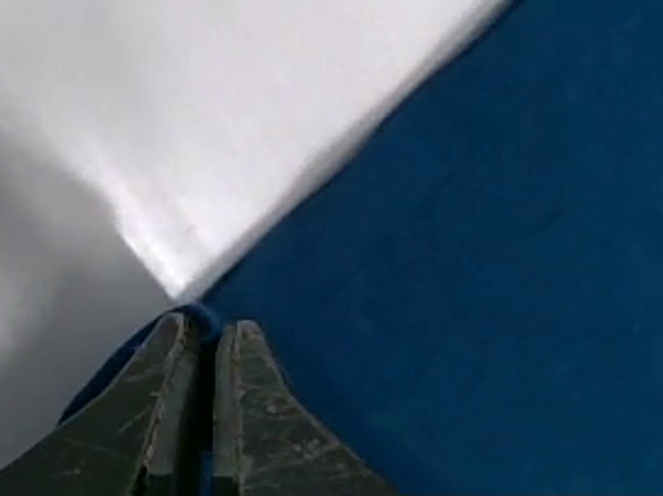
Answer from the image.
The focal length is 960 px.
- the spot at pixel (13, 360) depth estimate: 6.4 inches
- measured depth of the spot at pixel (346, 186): 7.4 inches
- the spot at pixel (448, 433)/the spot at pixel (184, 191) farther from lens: the spot at pixel (448, 433)
